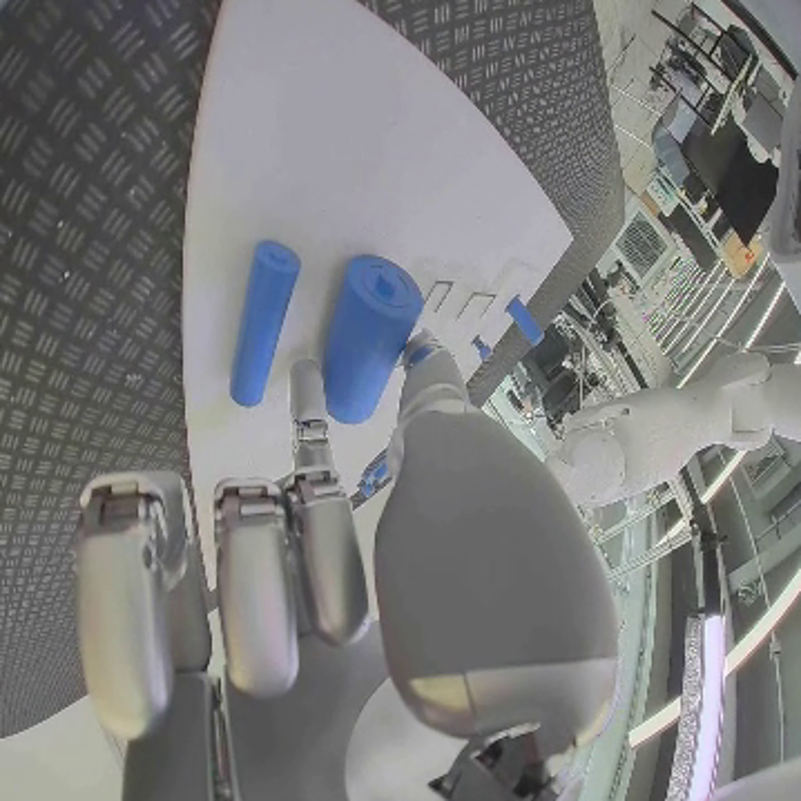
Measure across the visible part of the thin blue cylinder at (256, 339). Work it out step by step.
True span ≈ 4.9 cm
Edges: (240, 405), (280, 245)
Span in the image = √((280 − 240)² + (405 − 245)²) = 165 px
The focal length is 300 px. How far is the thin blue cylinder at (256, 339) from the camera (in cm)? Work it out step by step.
Depth = focal length × true span / span in the image = 300 × 4.9 / 165 = 8.9 cm
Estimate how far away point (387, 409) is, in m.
0.271
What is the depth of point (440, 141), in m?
0.095
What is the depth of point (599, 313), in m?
0.631
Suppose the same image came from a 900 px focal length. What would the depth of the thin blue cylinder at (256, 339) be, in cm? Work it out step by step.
Depth = focal length × true span / span in the image = 900 × 4.9 / 165 = 26.7 cm
